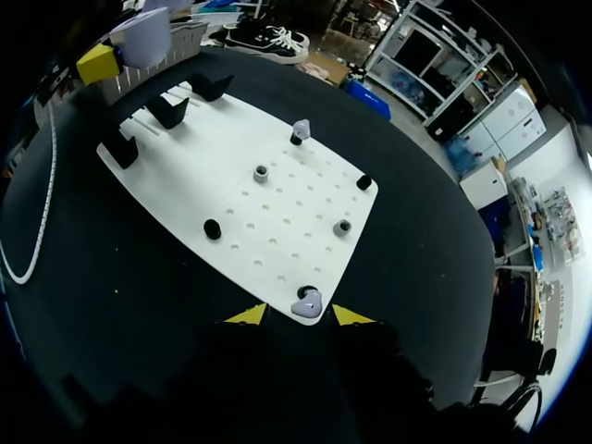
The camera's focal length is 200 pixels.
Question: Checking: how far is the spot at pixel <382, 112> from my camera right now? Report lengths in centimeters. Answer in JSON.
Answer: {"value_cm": 101.0}

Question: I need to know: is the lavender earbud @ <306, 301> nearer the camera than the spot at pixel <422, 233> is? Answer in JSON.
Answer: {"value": true}

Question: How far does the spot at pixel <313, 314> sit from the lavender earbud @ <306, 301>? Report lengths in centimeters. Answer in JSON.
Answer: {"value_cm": 0.8}

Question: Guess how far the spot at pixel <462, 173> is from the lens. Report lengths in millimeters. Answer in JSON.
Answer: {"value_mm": 1928}

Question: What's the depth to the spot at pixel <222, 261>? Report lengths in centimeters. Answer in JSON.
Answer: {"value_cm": 12.8}

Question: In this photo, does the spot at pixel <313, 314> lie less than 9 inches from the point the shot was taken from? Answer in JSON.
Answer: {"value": true}

